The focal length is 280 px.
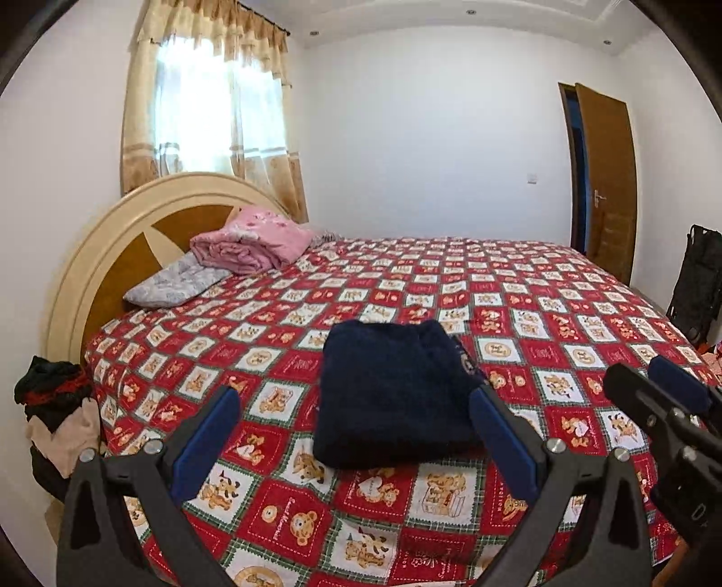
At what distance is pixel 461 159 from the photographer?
1967 millimetres

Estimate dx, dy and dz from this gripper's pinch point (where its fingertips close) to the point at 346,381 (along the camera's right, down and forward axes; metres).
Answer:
(-0.008, 0.061, 0.222)

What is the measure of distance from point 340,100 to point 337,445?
2629 millimetres

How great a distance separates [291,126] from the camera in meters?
1.783

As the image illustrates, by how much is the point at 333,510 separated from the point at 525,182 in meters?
2.614

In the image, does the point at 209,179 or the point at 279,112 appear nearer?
the point at 209,179

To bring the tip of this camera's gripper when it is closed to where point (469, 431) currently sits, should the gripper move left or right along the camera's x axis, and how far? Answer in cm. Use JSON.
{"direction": "right", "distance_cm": 13.7}

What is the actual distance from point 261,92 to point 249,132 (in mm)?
384

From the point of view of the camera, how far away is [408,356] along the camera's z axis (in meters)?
0.397

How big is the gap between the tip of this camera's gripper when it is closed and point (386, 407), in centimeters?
20.6

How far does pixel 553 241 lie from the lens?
6.562ft

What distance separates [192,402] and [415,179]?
2256 millimetres

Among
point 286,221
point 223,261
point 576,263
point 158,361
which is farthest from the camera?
point 286,221

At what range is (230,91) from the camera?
47.50 inches

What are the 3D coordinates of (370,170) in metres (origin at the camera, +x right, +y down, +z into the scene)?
(0.150, -1.172, 2.155)

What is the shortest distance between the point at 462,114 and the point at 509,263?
5.694 ft

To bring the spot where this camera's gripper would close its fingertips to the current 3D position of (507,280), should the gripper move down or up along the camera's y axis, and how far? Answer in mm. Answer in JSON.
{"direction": "up", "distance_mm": 123}

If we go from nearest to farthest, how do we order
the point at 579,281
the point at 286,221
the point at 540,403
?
the point at 540,403 < the point at 579,281 < the point at 286,221

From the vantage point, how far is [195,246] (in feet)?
3.748

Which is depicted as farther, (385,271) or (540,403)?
(385,271)

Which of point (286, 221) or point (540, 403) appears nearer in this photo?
point (540, 403)

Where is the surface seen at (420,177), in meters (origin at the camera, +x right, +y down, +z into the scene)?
(0.569, -1.101, 2.095)

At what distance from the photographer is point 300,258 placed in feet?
4.372

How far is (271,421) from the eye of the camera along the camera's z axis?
373 millimetres

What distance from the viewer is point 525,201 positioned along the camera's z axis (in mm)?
1956

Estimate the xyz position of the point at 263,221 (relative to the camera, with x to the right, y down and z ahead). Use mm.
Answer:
(-464, -452, 1342)

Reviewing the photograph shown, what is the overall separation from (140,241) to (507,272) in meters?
1.472
